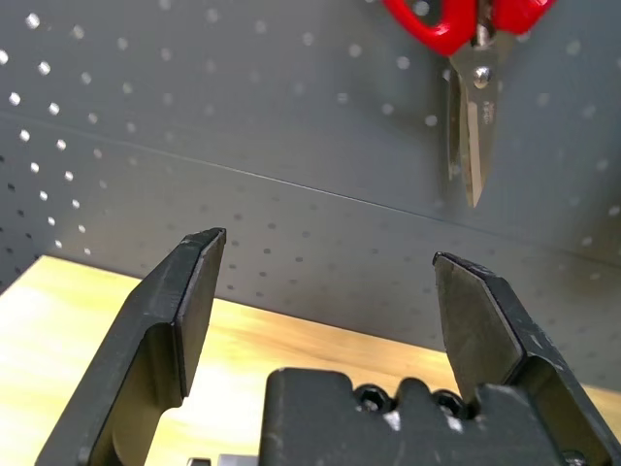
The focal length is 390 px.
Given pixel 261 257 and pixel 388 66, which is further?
pixel 261 257

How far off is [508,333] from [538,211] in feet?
0.572

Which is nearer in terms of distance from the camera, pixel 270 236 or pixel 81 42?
pixel 81 42

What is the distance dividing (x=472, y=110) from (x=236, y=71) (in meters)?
0.118

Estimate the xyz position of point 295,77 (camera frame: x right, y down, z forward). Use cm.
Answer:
(-0.5, -8.1, 19.5)

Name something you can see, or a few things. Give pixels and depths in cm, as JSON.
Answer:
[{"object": "scissors", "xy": [473, 108], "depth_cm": 17.3}]

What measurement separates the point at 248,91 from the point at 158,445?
0.700 ft

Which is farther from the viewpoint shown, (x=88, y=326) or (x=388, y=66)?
(x=88, y=326)

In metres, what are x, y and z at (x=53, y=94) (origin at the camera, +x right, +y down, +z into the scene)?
(-0.146, -0.083, 0.223)

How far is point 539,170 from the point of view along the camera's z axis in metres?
0.207

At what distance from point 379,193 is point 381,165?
20 millimetres

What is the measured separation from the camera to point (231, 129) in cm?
21.9

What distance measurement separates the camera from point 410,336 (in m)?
0.315

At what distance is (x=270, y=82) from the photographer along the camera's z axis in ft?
0.650

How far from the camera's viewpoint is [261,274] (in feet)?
0.968

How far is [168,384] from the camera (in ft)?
0.272

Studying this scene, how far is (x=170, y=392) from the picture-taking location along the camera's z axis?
84 millimetres

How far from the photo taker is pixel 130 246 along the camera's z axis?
298 millimetres
